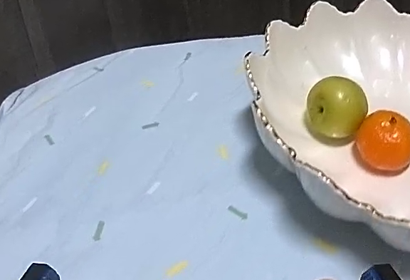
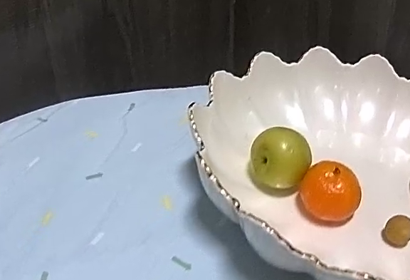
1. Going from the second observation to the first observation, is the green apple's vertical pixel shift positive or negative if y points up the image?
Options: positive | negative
positive
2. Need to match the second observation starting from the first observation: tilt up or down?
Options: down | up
up
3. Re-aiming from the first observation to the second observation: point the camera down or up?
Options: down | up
up
